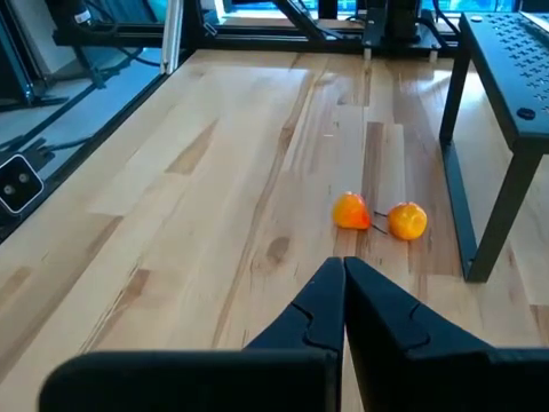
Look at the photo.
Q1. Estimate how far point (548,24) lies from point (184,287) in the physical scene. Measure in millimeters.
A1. 365 mm

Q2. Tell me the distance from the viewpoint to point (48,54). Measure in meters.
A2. 2.706 m

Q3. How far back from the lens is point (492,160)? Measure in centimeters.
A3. 38.0 cm

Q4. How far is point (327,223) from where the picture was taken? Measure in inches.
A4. 13.2 in

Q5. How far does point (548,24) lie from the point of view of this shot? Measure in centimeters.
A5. 28.4 cm

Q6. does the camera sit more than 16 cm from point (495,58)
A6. yes

